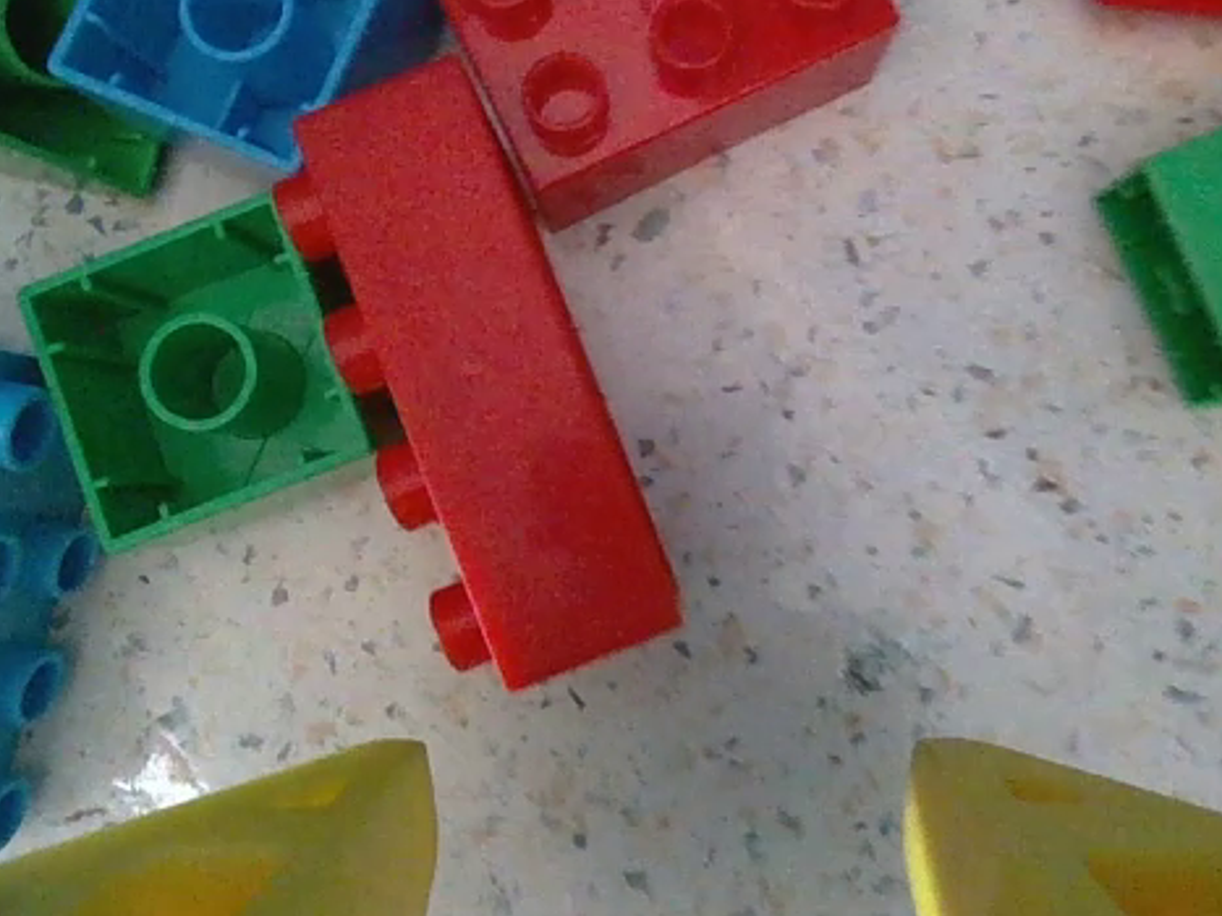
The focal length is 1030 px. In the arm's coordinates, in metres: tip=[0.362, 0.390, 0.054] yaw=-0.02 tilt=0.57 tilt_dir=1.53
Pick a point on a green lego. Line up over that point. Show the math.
Green lego: pixel (192, 393)
Where the gripper would land: (663, 711)
Offset right in the picture ≈ -0.056 m
Offset up in the picture ≈ 0.041 m
Picture right, in the arm's axes = (cos(yaw), sin(yaw)) = (cos(-0.02), sin(-0.02)) = (1.000, -0.020)
Picture up, in the arm's axes = (-sin(yaw), cos(yaw)) = (0.020, 1.000)
Move = offset right × picture right + offset up × picture up = -0.056 × (1.000, -0.020) + 0.041 × (0.020, 1.000) = (-0.055, 0.042) m
Target = tip + move = (0.362, 0.390) + (-0.055, 0.042) = (0.307, 0.432) m
Length of the move = √((-0.055)² + 0.042²) = 0.069 m
Already lined up (within 0.02 m)? 0.069 ≥ 0.02, so no
